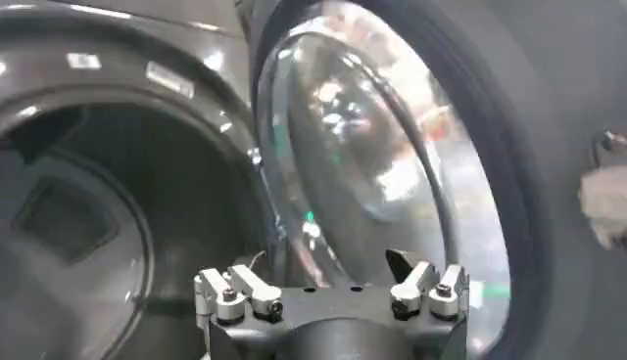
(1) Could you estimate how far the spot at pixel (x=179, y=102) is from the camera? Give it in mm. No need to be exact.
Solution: about 441 millimetres
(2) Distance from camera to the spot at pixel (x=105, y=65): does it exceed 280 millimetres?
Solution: yes
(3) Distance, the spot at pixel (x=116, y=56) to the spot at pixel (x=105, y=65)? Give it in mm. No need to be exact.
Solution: about 18 millimetres
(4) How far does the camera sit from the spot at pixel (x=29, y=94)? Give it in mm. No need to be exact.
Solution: about 317 millimetres
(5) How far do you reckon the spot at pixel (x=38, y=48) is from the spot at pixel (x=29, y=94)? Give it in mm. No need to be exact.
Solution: about 52 millimetres
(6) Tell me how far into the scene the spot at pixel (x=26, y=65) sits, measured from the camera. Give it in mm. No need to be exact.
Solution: about 320 millimetres
